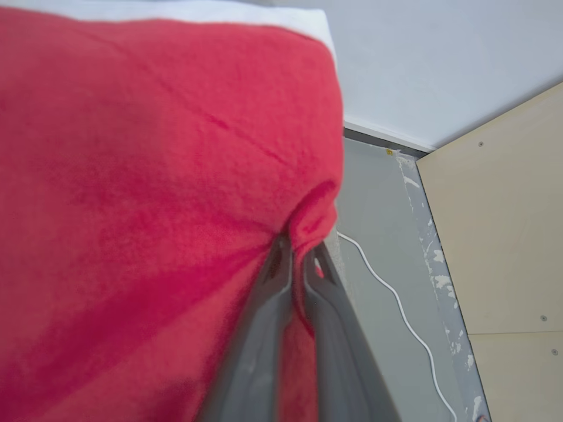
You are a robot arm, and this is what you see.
Find which of the surface at (519,127) and the surface at (472,137) lies farther from the camera. the surface at (472,137)
Camera distance of the surface at (539,216)? 0.653 m
The surface at (412,104) or the surface at (403,180): which one is nearer the camera? the surface at (412,104)
Depth estimate for the surface at (363,51), please. 0.541 m
I'd like the distance from the camera to the surface at (416,49). 0.537 m
In three-dimensional space, how far apart are the surface at (403,180) and the surface at (412,104)? 0.308 m
